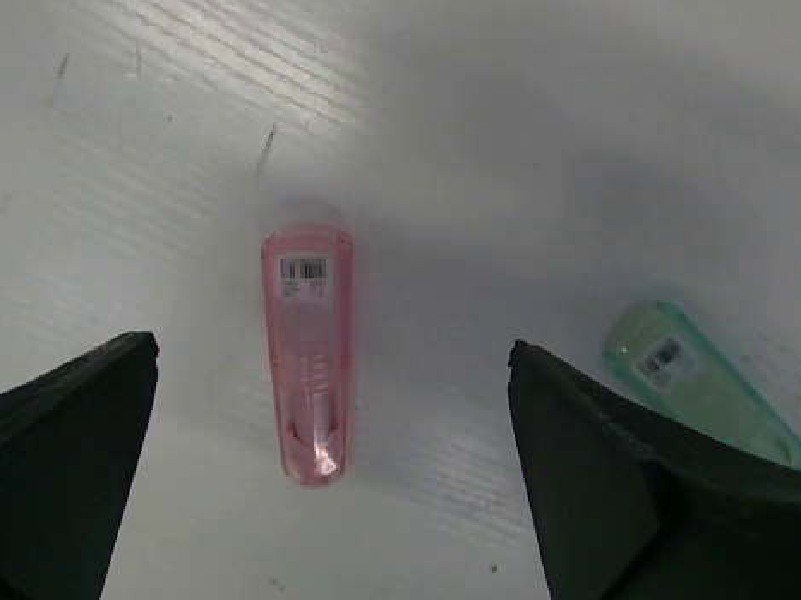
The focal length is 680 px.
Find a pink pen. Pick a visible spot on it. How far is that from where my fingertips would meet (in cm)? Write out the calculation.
Where the fingertips would meet: at (327, 354), depth ≈ 14.9 cm
Pink pen: at (307, 378), depth ≈ 20.5 cm
Ahead = object depth − fingertip depth = 20.5 − 14.9 = 5.6 cm
Right of the fingertips ≈ -0.8 cm
Down from the fingertips ≈ 1.3 cm
Distance = √(ahead² + right² + down²) = √(5.6² + (-0.8)² + 1.3²) = 5.8 cm
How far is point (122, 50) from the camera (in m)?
0.192
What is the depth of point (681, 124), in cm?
19.0
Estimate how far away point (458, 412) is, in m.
0.217
